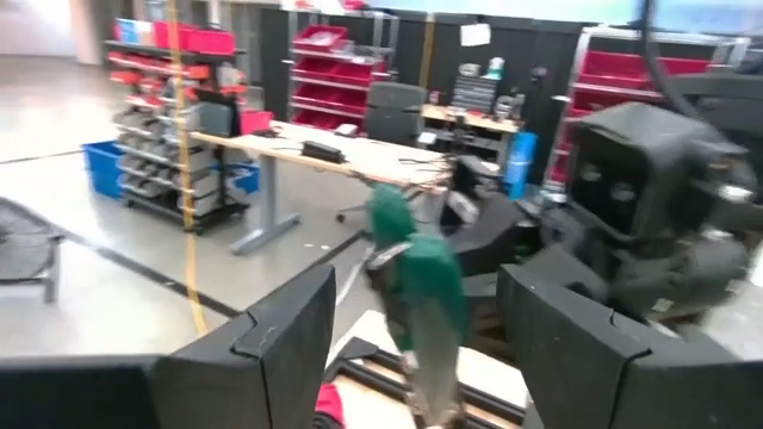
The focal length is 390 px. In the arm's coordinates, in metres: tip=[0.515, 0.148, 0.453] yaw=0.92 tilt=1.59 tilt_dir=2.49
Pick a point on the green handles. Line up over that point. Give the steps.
Green handles: pixel (417, 286)
Going straight down, the gripper lands at: (420, 285)
Gap right in the picture ~ -0.001 m
Gap up in the picture ~ -0.002 m
Picture right, in the arm's axes = (cos(yaw), sin(yaw)) = (cos(0.92), sin(0.92)) = (0.606, 0.796)
Picture up, in the arm's axes = (-sin(yaw), cos(yaw)) = (-0.796, 0.606)
Move = gap right * picture right + gap up * picture up = -0.001 * (0.606, 0.796) + (-0.002) * (-0.796, 0.606) = (0.001, -0.002) m
New position = tip + move = (0.515, 0.148) + (0.001, -0.002) = (0.516, 0.146) m
Length of the move = sqrt(0.001**2 + (-0.002)**2) = 0.002 m
Lined up before moving (within 0.02 m)? 0.002 < 0.02, so yes
